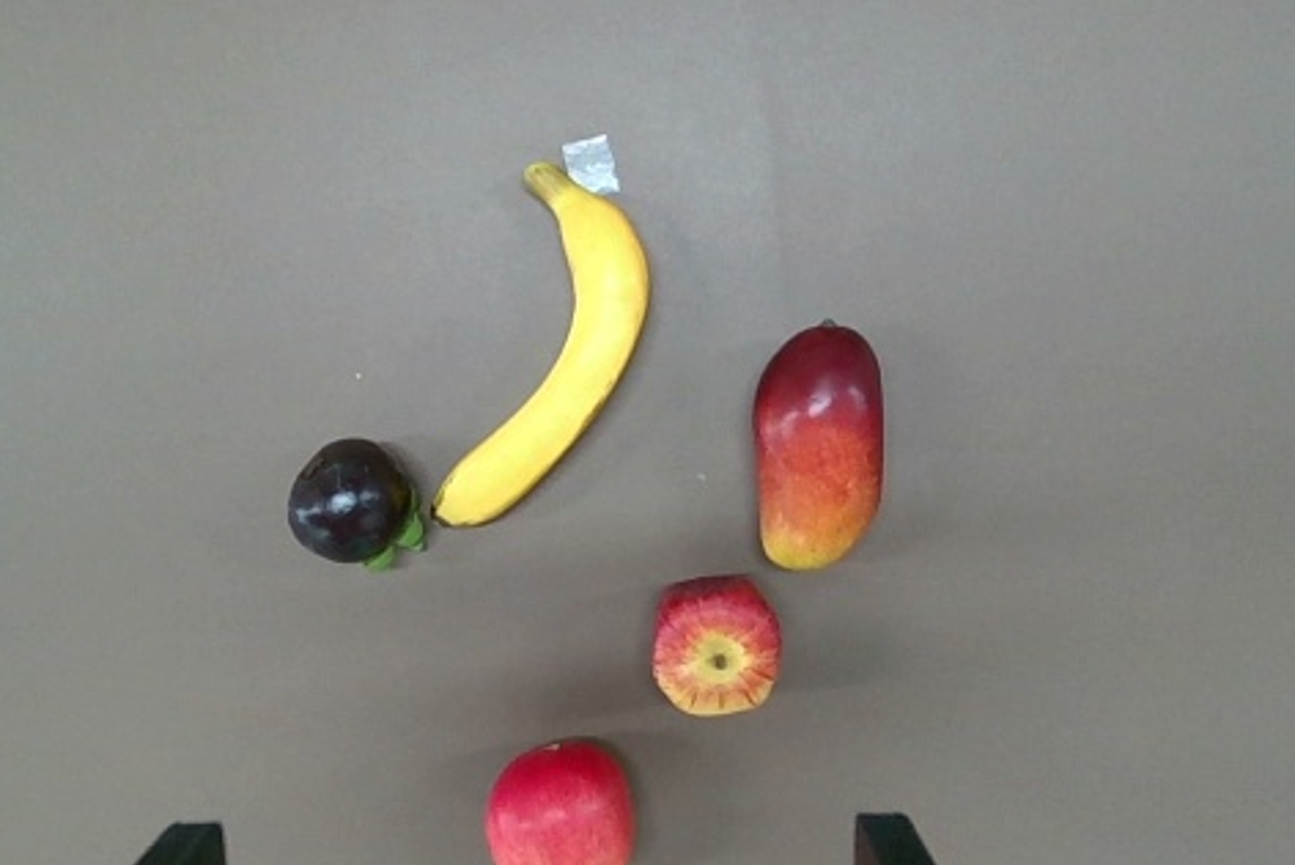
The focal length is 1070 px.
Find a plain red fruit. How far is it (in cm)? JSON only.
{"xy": [816, 402], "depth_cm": 49.4}
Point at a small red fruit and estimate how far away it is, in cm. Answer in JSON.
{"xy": [561, 819], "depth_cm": 52.2}
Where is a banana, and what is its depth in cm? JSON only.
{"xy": [506, 468], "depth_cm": 52.9}
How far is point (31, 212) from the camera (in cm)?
56.0
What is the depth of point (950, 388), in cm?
54.8
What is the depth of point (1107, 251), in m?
0.54
